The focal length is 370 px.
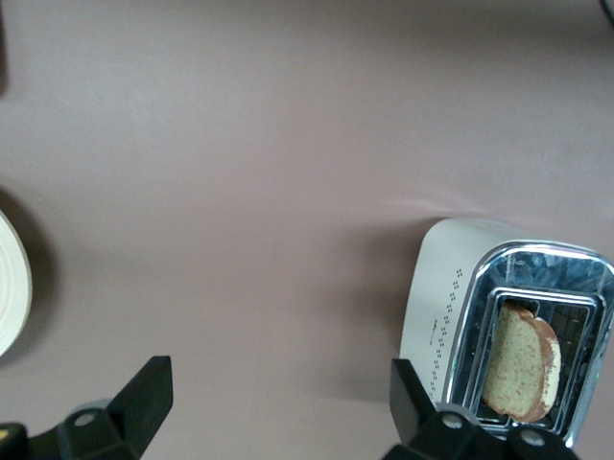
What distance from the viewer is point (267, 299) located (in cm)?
53.7

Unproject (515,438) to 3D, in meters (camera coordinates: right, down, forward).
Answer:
(0.054, 0.054, 0.096)

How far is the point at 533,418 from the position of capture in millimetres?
348

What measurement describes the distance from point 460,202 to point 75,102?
53.6 centimetres

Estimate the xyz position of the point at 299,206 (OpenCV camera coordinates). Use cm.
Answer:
(-1.4, -3.5, 51.5)

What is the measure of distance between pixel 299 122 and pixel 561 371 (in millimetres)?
421

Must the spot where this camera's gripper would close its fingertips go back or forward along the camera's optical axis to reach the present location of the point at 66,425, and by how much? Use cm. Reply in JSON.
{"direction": "back", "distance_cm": 6.1}

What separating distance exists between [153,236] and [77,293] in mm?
141

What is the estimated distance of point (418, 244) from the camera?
53.0cm

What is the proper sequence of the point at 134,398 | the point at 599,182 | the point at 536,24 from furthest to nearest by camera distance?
the point at 599,182, the point at 536,24, the point at 134,398

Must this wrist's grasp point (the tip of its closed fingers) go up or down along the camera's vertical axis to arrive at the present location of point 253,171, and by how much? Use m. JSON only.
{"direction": "up", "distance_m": 0.142}

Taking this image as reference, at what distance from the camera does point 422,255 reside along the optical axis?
0.50 meters

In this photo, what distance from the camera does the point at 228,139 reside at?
0.50 m

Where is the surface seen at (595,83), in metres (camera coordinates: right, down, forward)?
(0.389, -0.202, 0.501)

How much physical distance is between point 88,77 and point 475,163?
528 millimetres

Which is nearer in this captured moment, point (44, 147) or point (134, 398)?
point (134, 398)

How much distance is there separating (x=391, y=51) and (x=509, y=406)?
0.44 metres

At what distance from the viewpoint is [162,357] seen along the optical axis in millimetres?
144

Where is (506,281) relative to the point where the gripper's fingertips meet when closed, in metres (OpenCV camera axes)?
(0.201, -0.012, 0.193)

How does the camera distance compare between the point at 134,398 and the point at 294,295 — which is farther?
the point at 294,295

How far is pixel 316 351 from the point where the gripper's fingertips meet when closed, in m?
0.41

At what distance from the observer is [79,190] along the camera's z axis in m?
0.50

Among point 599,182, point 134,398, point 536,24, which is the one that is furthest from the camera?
point 599,182

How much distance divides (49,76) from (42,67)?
0.01 m

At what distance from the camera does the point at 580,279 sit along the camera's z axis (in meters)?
0.36

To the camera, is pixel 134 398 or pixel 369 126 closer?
pixel 134 398

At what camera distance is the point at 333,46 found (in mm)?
480
